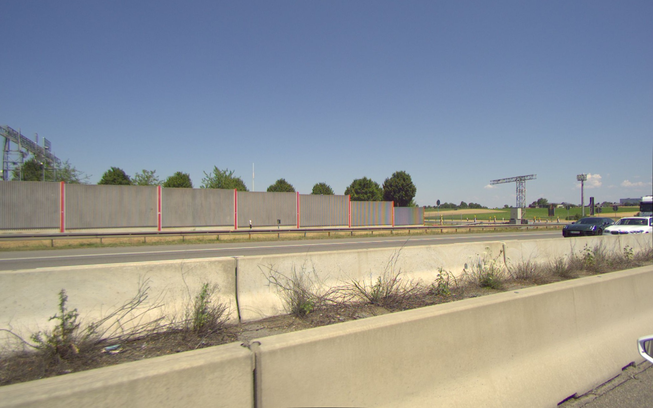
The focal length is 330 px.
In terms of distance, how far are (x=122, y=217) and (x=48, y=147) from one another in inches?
511

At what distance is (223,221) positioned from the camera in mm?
28785

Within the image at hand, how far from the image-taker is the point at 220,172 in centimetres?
5483

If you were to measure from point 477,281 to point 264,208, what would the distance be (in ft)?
84.5

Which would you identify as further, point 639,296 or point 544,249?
point 544,249

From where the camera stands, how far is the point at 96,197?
79.3 ft

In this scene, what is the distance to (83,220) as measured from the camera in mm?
23780

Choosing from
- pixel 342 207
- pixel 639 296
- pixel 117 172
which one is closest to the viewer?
pixel 639 296

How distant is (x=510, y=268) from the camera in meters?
7.38

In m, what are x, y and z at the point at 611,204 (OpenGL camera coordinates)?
(44.11, 0.37, -52.33)

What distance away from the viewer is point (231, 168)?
5482 cm

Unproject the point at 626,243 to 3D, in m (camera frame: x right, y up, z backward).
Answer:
(9.83, -1.18, -11.06)

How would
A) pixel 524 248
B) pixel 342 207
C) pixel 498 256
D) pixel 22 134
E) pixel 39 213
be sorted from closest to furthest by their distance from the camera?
pixel 498 256 → pixel 524 248 → pixel 39 213 → pixel 22 134 → pixel 342 207

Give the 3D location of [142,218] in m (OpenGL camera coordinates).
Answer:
(-14.28, -0.88, -25.63)

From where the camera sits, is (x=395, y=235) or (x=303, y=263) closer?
(x=303, y=263)

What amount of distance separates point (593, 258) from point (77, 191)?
28794 mm

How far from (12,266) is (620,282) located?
44.7ft

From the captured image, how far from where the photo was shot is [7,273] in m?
8.13

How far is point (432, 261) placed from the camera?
6.39 meters

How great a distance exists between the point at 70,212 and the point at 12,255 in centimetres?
1279

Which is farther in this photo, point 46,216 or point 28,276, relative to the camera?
point 46,216

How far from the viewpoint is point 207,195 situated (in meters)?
28.1

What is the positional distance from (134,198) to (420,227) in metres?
23.3
